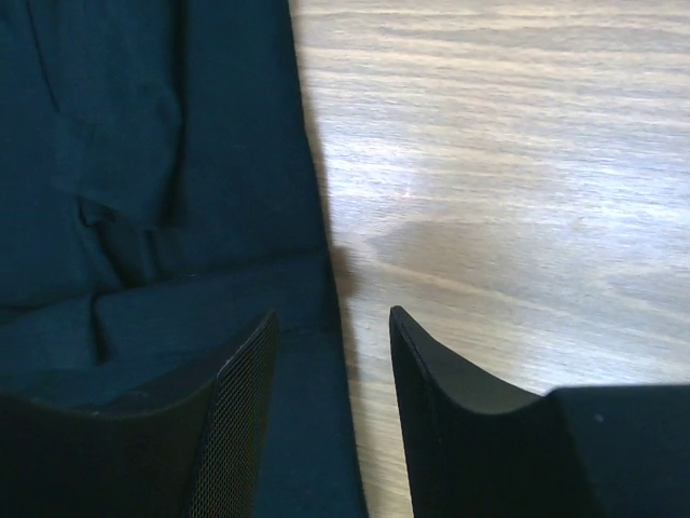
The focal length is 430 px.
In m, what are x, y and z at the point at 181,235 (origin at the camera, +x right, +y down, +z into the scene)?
(-0.090, -0.014, 0.232)

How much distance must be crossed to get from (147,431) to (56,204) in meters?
0.247

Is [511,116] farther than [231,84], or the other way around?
[231,84]

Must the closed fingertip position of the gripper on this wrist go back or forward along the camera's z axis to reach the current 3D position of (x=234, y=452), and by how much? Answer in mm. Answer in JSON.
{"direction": "back", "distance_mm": 54}

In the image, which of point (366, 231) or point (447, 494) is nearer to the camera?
point (447, 494)

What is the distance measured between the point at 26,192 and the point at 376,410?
0.798ft

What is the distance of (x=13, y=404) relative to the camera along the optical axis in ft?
0.128

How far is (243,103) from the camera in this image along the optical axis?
21.0 centimetres

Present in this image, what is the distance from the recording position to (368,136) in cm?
19.9

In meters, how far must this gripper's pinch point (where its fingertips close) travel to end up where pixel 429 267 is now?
0.071

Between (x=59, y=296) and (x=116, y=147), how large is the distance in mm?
102

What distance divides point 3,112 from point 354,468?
0.946ft

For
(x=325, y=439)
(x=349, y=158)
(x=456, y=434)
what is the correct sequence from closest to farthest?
(x=456, y=434), (x=349, y=158), (x=325, y=439)

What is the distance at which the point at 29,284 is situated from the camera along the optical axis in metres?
0.263

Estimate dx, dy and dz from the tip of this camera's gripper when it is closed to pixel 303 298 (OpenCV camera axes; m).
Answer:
(-0.016, -0.001, 0.060)

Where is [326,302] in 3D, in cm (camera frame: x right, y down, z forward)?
(-1.0, 2.0, 21.0)

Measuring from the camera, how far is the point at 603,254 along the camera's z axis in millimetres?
181

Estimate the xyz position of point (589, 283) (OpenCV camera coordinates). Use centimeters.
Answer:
(10.6, 0.9, 18.5)

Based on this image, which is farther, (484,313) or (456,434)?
(484,313)

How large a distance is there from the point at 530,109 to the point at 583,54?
0.028 m

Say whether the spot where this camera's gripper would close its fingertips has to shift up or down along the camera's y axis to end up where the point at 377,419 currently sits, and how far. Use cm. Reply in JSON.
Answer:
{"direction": "down", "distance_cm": 6.3}

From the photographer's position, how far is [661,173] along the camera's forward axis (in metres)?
0.170

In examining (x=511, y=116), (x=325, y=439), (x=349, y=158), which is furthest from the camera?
(x=325, y=439)

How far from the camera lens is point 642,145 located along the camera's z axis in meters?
0.170

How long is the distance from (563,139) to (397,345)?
0.117 metres

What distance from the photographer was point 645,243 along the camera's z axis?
17.6 cm

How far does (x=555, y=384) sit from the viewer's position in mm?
196
